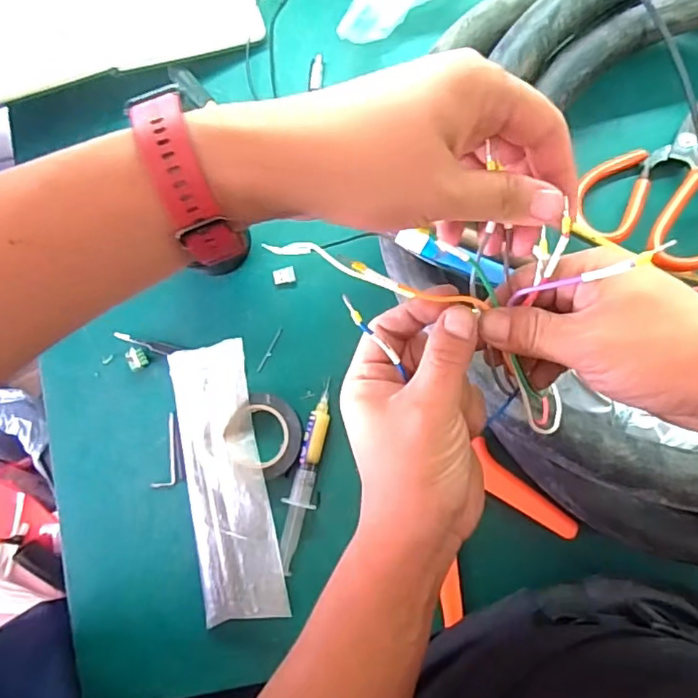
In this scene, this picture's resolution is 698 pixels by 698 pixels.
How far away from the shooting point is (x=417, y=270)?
0.418 metres

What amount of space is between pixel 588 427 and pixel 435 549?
0.163 m

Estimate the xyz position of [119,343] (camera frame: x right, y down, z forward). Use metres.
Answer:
(-0.206, -0.005, 0.512)

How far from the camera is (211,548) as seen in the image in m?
0.469

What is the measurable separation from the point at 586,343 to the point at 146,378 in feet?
1.253

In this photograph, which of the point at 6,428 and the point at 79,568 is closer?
the point at 79,568

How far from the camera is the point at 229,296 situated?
1.717 feet

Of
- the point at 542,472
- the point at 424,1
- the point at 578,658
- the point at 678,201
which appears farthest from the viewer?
the point at 424,1

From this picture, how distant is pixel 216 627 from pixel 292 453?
0.157 metres

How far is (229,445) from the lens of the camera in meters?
0.475

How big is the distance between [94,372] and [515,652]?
40.4 centimetres

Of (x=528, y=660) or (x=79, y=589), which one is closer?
(x=528, y=660)

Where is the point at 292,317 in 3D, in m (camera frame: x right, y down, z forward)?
(-0.050, -0.028, 0.504)

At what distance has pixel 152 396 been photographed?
50.5 centimetres

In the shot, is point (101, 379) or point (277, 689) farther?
point (101, 379)

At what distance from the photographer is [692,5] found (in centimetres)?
46.3

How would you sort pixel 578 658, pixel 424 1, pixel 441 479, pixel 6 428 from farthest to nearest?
pixel 6 428 → pixel 424 1 → pixel 578 658 → pixel 441 479

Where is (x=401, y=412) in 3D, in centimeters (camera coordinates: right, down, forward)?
(2.5, 3.1, 27.3)

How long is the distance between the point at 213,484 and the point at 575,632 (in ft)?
0.942

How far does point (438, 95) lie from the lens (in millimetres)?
228

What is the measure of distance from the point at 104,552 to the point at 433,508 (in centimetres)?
34.6

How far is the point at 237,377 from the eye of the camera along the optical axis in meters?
0.473

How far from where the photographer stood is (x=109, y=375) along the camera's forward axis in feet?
1.683
